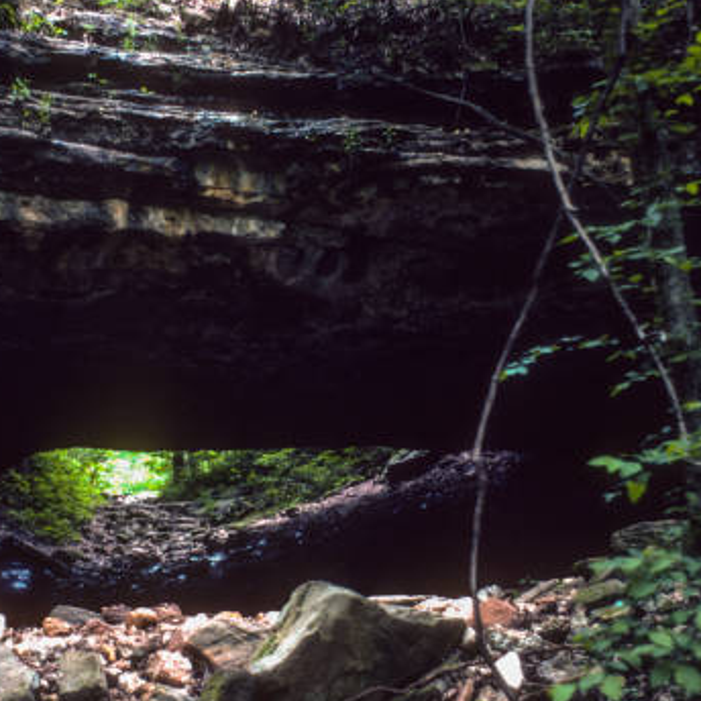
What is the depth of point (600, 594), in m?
4.211
